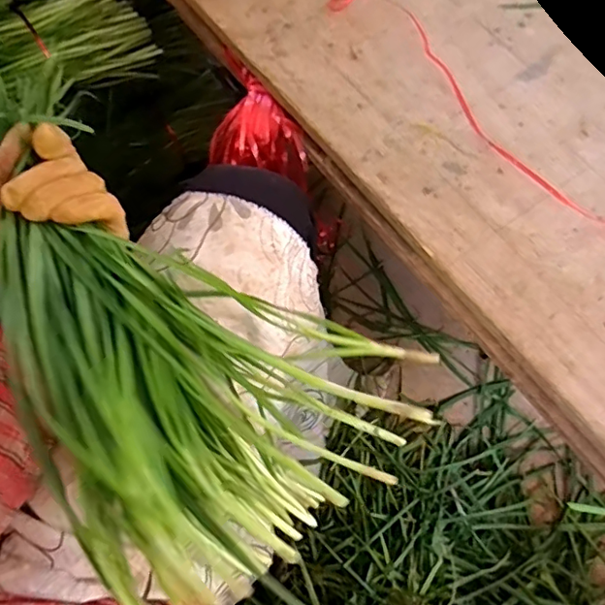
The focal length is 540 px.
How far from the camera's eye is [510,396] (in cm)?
76.3

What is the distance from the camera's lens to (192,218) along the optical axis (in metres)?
0.37

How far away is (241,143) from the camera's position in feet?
1.55

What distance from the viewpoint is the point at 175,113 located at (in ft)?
2.45

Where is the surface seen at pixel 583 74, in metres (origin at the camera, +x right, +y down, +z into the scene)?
(0.246, -0.200, 0.485)

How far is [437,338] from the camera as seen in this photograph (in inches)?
31.31

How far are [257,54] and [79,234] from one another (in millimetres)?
249

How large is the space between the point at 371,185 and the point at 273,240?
0.10 meters

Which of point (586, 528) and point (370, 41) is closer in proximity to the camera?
point (370, 41)

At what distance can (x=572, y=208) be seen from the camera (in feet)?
1.40

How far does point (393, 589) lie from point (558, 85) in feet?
1.72

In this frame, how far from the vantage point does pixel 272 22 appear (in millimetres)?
493

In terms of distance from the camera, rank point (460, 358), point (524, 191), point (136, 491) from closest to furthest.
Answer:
point (136, 491)
point (524, 191)
point (460, 358)

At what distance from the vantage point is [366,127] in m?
0.45

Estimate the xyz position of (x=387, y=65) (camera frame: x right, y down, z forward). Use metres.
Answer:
(0.074, -0.207, 0.480)

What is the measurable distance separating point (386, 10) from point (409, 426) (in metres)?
0.50

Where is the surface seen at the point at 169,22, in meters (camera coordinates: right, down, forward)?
(-0.175, -0.367, 0.722)

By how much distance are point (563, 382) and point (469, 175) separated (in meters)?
0.17

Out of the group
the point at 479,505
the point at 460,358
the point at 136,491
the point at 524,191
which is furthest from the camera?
the point at 460,358

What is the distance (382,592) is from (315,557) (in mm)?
81

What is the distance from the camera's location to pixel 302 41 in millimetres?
484

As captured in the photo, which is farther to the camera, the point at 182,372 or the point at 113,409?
the point at 182,372
